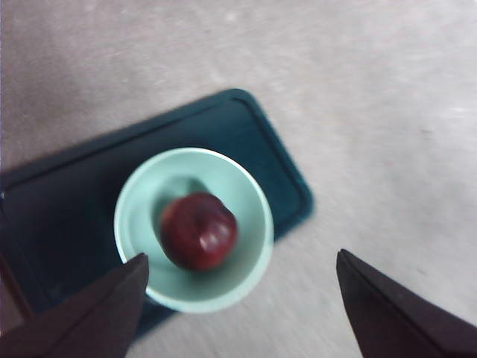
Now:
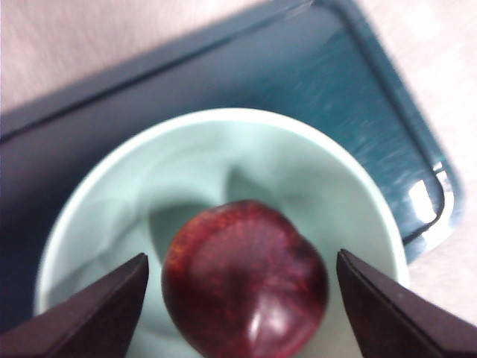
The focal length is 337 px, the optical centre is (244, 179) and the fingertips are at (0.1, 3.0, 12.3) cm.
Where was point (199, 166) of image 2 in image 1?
[176, 177]
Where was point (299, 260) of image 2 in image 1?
[224, 214]
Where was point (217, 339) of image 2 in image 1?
[187, 247]
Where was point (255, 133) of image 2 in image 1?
[202, 160]
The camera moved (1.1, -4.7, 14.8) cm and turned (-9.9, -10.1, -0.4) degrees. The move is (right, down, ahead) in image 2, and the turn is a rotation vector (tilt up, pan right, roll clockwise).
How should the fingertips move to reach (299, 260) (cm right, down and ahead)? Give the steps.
Match in image 1: (224, 214)
Lens distortion: small
Without the rotation = (224, 214) rotated by (9.9, 10.1, 0.4) degrees = (284, 156)
Disparity in y = 156 - 260 = -104 px
Pixels from centre = 156 - 179 = -23 px
Depth = (focal length * move down - pixels from centre * move ahead) / disparity = (337 * (-4.7) - (-23) * 14.8) / (-104) = (-1583.9 - (-340.4)) / (-104) = -1243.5 / (-104) = 12.0 cm
Right of the camera = (x - centre x) * depth / focal length = (299 - 244) * 12.0 / 337 = 2.0 cm
Down from the camera = (y - centre y) * depth / focal length = (260 - 179) * 12.0 / 337 = 2.9 cm
From the fingertips = (right, down, depth) - fingertips = (2.0, 2.9, 12.0) - (0.1, 3.0, 12.3) = (1.9, -0.1, -0.3) cm
Between the fingers? yes
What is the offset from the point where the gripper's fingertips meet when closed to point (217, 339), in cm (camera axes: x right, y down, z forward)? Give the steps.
Match in image 1: (187, 247)
Lens distortion: small
Without the rotation = (187, 247) rotated by (9.9, 10.1, 0.4) degrees = (247, 187)
Disparity in y = 187 - 339 = -152 px
Pixels from centre = 187 - 179 = 8 px
Depth = (focal length * move down - pixels from centre * move ahead) / disparity = (337 * (-4.7) - 8 * 14.8) / (-152) = (-1583.9 - 118.4) / (-152) = -1702.3 / (-152) = 11.2 cm
Right of the camera = (x - centre x) * depth / focal length = (217 - 244) * 11.2 / 337 = -0.9 cm
Down from the camera = (y - centre y) * depth / focal length = (339 - 179) * 11.2 / 337 = 5.3 cm
From the fingertips = (right, down, depth) - fingertips = (-0.9, 5.3, 11.2) - (0.1, 3.0, 12.3) = (-1.0, 2.3, -1.1) cm
Between the fingers? maybe
